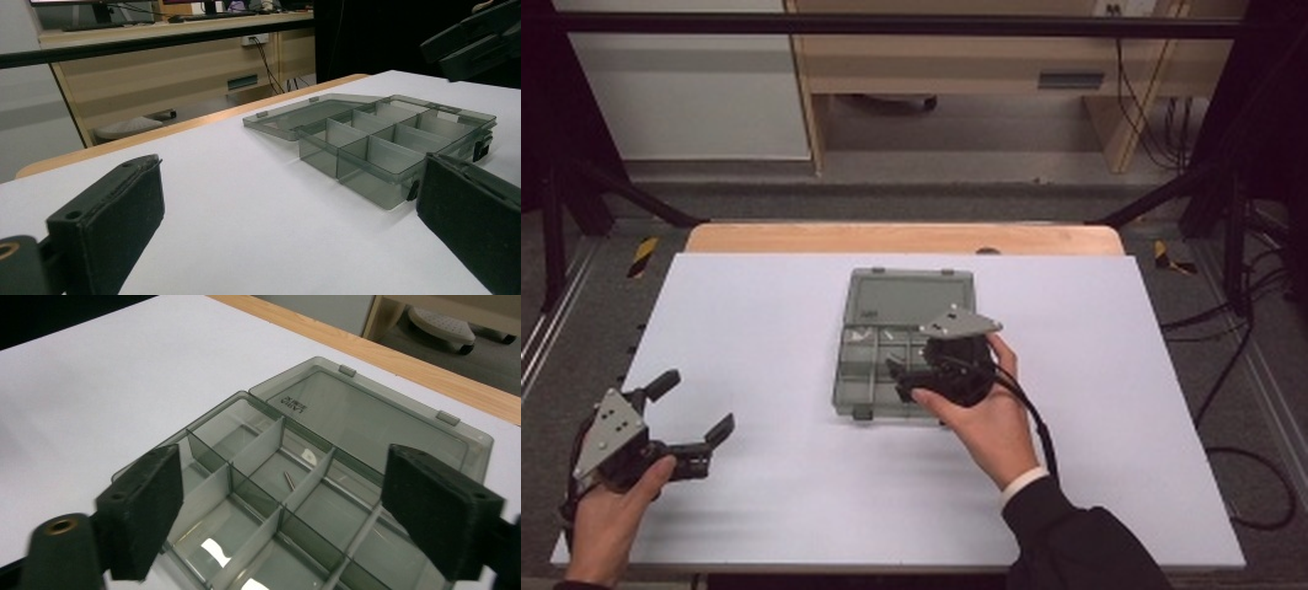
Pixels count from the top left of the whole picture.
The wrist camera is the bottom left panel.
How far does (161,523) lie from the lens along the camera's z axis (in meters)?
0.075

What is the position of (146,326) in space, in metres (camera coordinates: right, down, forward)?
(-0.166, -0.173, 0.392)

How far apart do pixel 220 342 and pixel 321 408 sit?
18.1 cm

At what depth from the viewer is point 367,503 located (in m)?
0.216

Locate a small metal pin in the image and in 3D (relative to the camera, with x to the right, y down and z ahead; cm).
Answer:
(289, 478), at (2.6, 3.0, 22.9)

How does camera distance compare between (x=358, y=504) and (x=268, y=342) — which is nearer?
(x=358, y=504)

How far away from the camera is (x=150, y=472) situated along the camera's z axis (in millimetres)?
73

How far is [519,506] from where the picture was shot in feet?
0.717

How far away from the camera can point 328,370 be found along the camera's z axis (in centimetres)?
31.3

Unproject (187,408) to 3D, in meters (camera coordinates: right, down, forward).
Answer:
(-0.076, -0.036, 0.281)

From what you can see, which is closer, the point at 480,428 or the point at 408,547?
the point at 408,547

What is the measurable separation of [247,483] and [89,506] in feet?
0.424

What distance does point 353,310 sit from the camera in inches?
48.83

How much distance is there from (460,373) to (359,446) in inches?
56.68

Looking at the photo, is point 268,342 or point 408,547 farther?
point 268,342

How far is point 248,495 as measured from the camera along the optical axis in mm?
198

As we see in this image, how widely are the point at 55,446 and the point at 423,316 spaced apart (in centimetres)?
177.7

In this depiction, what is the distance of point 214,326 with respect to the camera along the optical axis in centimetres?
39.8

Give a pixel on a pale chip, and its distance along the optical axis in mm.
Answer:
[310,456], 243 mm

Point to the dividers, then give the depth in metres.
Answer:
(270,445), 0.229 metres
